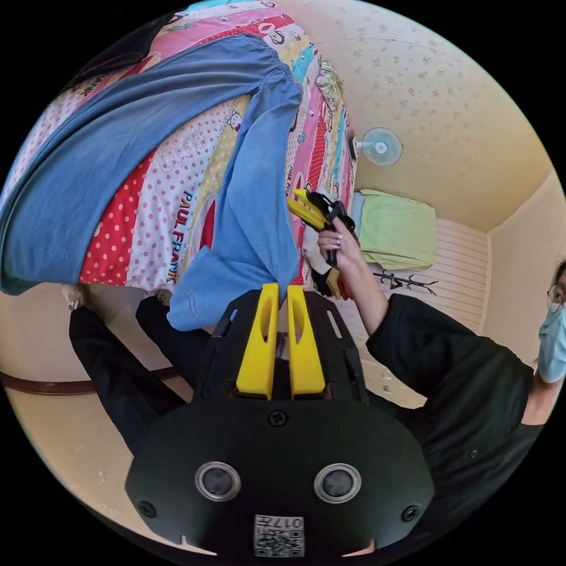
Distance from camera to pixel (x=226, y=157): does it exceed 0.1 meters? Yes
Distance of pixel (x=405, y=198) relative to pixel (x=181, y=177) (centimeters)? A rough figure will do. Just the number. 236
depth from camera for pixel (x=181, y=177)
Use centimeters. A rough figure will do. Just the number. 20
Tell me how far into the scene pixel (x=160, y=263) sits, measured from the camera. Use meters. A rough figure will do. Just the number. 0.23
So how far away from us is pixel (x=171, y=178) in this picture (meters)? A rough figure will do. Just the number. 0.19
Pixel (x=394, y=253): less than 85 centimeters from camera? No
